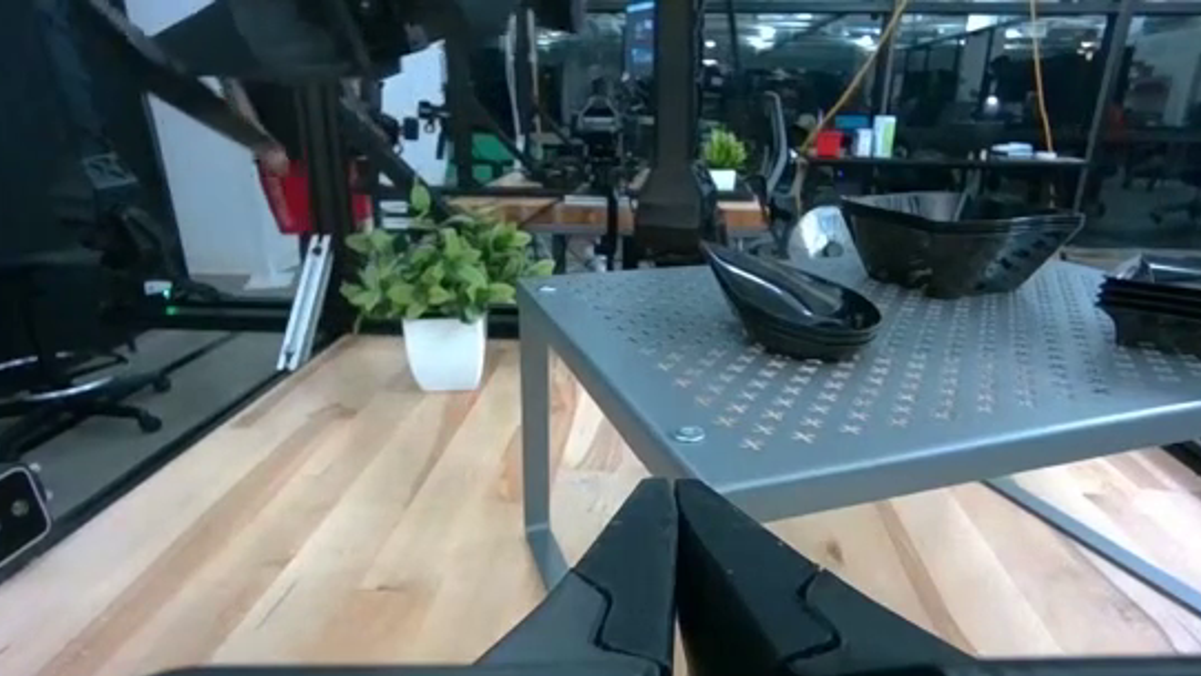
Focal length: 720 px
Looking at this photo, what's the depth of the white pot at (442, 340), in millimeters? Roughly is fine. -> 568 mm
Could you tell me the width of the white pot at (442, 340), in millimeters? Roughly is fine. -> 59 mm
